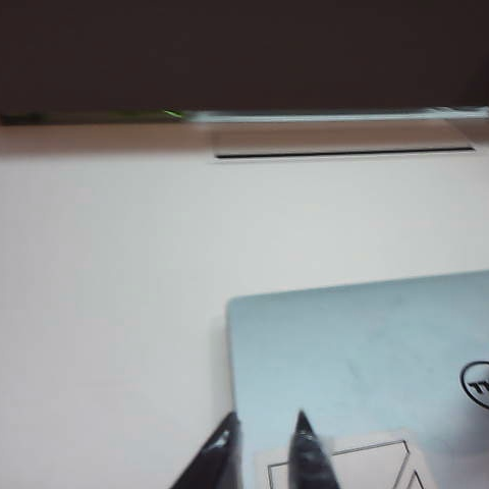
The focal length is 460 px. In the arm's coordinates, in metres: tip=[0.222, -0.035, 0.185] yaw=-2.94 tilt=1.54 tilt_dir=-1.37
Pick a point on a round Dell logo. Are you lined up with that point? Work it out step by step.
Round Dell logo: pixel (484, 384)
Going straight down, the gripper lands: below the image
Error right in the image ≈ 0.121 m
Error up in the image ≈ 0.147 m
Image right, in the arm's axes = (cos(yaw), sin(yaw)) = (cos(-2.94), sin(-2.94)) = (-0.980, -0.200)
Image up, in the arm's axes = (-sin(yaw), cos(yaw)) = (0.200, -0.980)
Move = error right × image right + error up × image up = 0.121 × (-0.980, -0.200) + 0.147 × (0.200, -0.980) = (-0.089, -0.168) m
Goal = tip + move = (0.222, -0.035) + (-0.089, -0.168) = (0.133, -0.203) m
Distance to move = √((-0.089)² + (-0.168)²) = 0.190 m
Lined up (within 0.02 m)? 0.190 ≥ 0.02, so no
